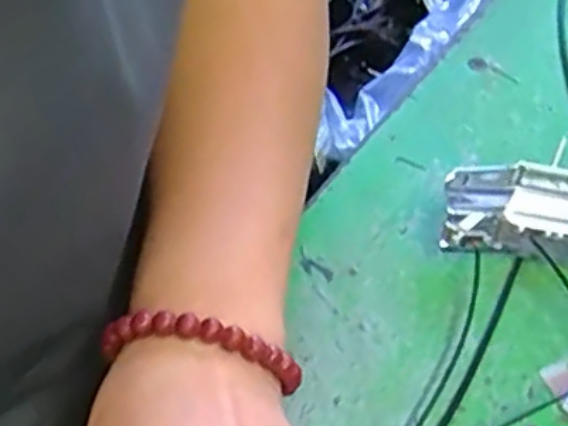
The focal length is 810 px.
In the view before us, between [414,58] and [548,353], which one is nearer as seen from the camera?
[548,353]

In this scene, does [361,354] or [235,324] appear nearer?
[235,324]

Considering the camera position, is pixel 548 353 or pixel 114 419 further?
pixel 548 353

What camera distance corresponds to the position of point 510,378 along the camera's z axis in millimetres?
309

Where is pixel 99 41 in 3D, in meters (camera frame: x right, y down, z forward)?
(-0.051, -0.047, 0.228)

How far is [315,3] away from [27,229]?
17.3cm

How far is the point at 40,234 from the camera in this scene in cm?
23.7

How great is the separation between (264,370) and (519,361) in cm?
11.1

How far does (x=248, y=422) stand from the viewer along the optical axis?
0.24 m

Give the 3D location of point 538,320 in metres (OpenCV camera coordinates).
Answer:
(0.103, 0.044, 0.327)

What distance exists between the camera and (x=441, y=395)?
305mm

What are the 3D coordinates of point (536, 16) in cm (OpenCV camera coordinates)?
(13.7, -10.7, 45.3)

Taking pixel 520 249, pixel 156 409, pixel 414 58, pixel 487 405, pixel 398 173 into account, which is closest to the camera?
pixel 156 409

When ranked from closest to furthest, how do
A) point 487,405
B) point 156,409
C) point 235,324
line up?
point 156,409
point 235,324
point 487,405

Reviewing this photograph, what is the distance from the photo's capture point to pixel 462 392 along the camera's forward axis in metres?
0.30

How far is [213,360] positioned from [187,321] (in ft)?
0.05

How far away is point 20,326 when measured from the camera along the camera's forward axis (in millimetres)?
247

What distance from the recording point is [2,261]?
22.8 cm

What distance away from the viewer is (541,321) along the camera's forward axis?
1.072ft

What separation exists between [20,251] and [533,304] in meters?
0.20

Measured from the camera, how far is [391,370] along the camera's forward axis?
0.31m

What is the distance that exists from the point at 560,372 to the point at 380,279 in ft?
0.26

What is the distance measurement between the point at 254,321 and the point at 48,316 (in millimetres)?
65
